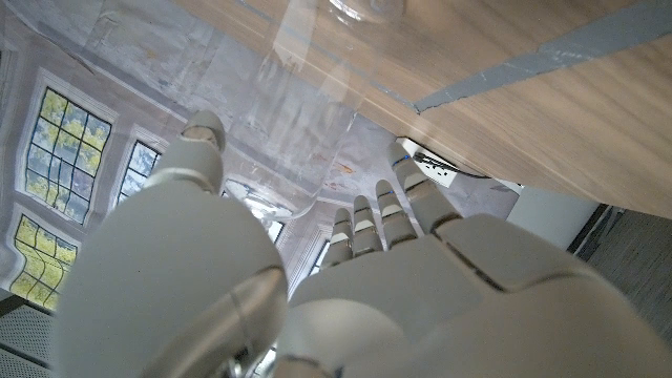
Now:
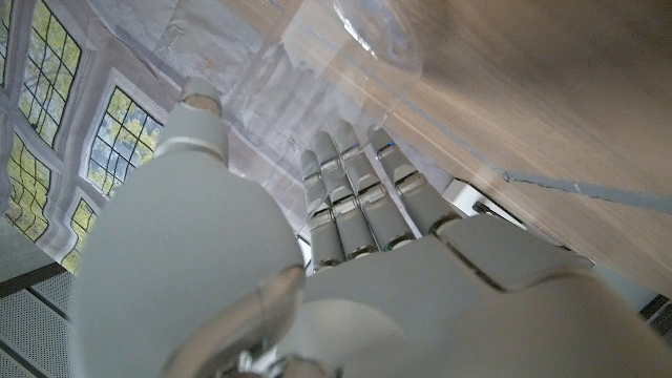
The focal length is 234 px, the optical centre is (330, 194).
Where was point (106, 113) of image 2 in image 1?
[39, 118]
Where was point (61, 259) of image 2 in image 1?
[9, 285]
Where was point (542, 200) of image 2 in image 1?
[445, 124]
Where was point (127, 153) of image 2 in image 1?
[71, 157]
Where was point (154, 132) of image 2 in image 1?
[99, 131]
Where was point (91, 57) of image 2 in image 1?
[13, 58]
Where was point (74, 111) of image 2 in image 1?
[1, 121]
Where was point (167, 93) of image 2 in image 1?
[107, 89]
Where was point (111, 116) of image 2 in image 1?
[46, 119]
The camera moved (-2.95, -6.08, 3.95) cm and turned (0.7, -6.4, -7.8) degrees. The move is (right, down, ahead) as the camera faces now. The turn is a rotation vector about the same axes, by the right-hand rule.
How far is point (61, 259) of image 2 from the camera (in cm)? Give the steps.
In image 1: (9, 285)
Lens distortion: small, but non-square pixels can throw off triangulation
Depth by eye ≈ 75.5 cm
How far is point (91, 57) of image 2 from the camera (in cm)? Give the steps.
In image 1: (13, 58)
Lens distortion: small, but non-square pixels can throw off triangulation
Depth by eye ≈ 57.9 cm
